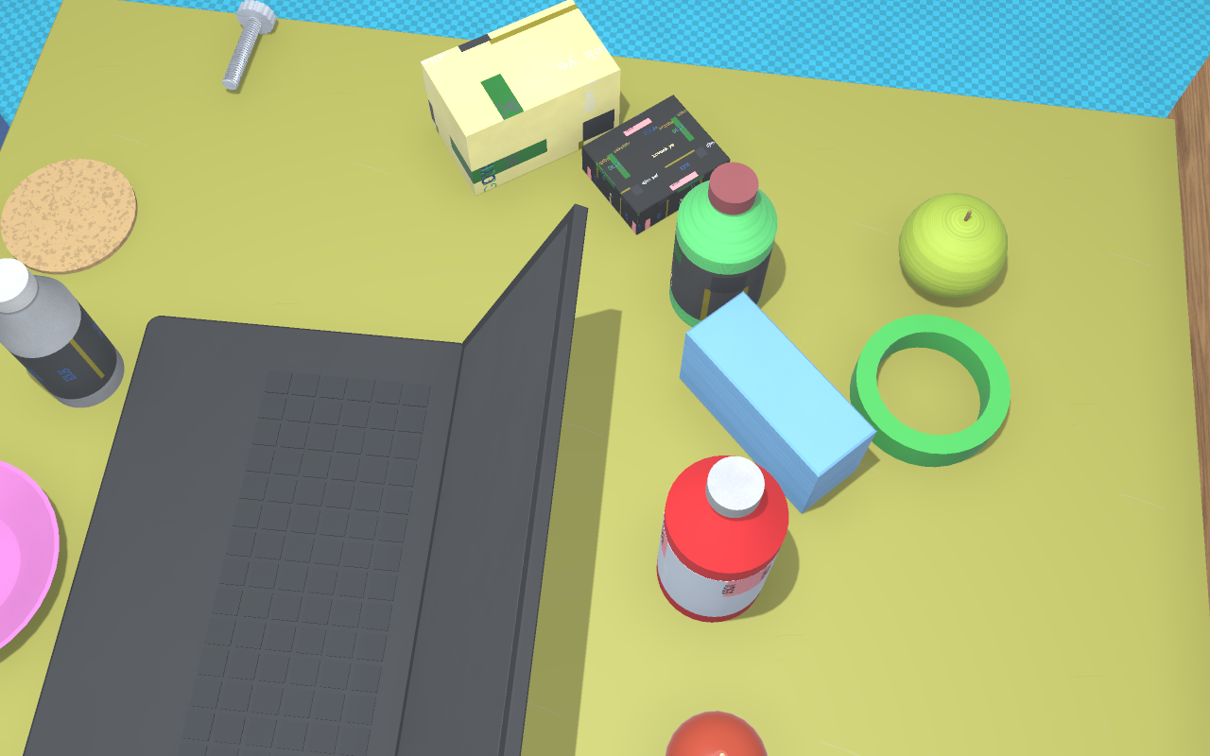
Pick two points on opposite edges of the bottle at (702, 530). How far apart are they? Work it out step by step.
Real span ≈ 6.5 cm
Opposite edges: (664, 514), (772, 561)
Apparent span = √((772 - 664)² + (561 - 514)²) = 118 px
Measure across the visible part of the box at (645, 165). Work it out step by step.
Real span ≈ 8.8 cm
Opposite edges: (606, 198), (697, 123)
Apparent span = √((697 - 606)² + (198 - 123)²) = 118 px
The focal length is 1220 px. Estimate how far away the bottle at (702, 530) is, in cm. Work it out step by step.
Depth = focal length · real span / apparent span = 1220 · 6.5 / 118 = 67.2 cm
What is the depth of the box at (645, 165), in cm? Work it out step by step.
Depth = focal length · real span / apparent span = 1220 · 8.8 / 118 = 91.0 cm
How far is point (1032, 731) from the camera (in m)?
0.748
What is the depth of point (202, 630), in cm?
76.0
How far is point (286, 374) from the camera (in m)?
0.832
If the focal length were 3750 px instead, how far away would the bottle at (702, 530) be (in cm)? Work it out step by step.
Depth = focal length · real span / apparent span = 3750 · 6.5 / 118 = 206.6 cm
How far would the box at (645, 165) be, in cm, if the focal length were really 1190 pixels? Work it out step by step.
Depth = focal length · real span / apparent span = 1190 · 8.8 / 118 = 88.7 cm
